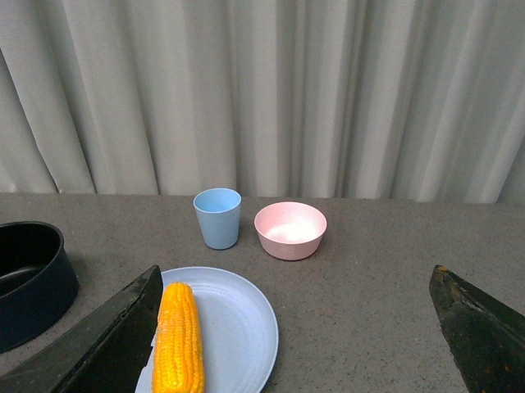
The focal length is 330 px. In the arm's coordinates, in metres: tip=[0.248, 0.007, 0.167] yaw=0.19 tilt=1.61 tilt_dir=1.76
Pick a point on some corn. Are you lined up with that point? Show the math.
Corn: at (177, 364)
Going straight down, the gripper lands: below the picture
Gap right in the picture ≈ -0.097 m
Gap up in the picture ≈ 0.126 m
Picture right, in the arm's axes = (cos(yaw), sin(yaw)) = (cos(0.19), sin(0.19)) = (0.982, 0.189)
Picture up, in the arm's axes = (-sin(yaw), cos(yaw)) = (-0.189, 0.982)
Move = gap right × picture right + gap up × picture up = -0.097 × (0.982, 0.189) + 0.126 × (-0.189, 0.982) = (-0.119, 0.105) m
Target = tip + move = (0.248, 0.007) + (-0.119, 0.105) = (0.129, 0.112) m
Length of the move = √((-0.119)² + 0.105²) = 0.159 m
Lined up (within 0.02 m)? 0.159 ≥ 0.02, so no
